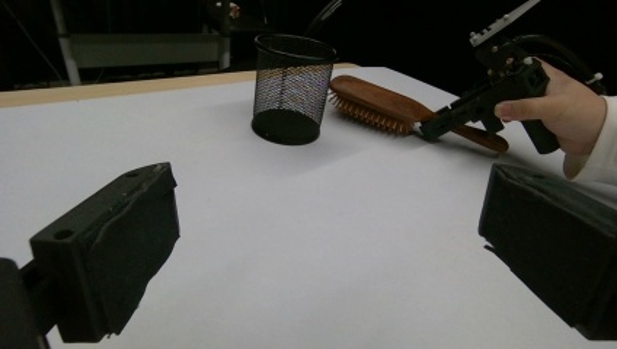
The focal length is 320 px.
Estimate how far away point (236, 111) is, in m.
0.405
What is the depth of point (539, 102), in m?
0.330
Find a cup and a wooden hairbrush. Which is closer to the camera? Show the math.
Cup: pixel (296, 60), depth ≈ 30.0 cm
Wooden hairbrush: pixel (386, 111), depth ≈ 39.7 cm
Comparison: 30.0 < 39.7
Answer: cup
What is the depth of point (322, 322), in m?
0.186
